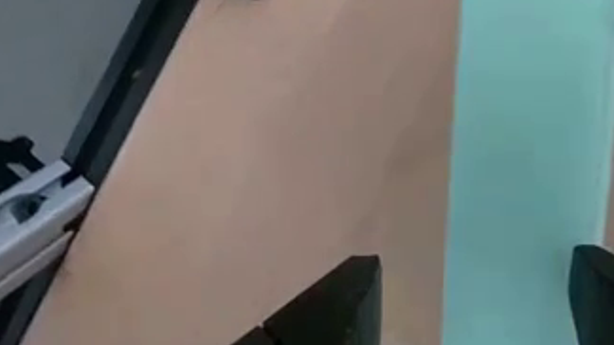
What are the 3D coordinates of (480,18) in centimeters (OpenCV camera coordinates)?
(3.2, -2.9, 10.9)

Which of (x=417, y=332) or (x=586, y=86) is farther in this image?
(x=417, y=332)

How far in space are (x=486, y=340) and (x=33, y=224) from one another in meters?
0.153

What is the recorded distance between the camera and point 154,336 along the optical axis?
0.201 m

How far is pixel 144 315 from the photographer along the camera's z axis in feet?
0.665

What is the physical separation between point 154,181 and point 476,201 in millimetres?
120

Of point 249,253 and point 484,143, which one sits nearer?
point 484,143

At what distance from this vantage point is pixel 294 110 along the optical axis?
0.183m

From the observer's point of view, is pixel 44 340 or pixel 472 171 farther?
pixel 44 340

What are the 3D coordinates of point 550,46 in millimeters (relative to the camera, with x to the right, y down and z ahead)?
(44, -23, 104)

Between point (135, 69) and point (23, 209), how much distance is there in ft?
0.187

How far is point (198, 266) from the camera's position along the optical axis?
19.5cm

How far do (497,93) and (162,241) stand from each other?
0.414ft

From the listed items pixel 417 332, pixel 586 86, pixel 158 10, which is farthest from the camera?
pixel 158 10

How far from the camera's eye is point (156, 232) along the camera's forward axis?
0.203 metres

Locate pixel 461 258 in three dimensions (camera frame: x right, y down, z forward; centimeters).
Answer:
(3.0, 1.7, 11.8)

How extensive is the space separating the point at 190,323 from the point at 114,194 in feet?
0.162

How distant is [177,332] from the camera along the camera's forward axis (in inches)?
7.76

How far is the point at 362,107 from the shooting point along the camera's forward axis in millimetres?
174

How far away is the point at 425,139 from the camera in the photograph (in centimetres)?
16.5

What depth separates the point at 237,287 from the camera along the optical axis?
0.188 metres

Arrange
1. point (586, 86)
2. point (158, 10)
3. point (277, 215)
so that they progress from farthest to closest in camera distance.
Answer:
point (158, 10), point (277, 215), point (586, 86)

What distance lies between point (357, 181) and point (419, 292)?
1.40 inches
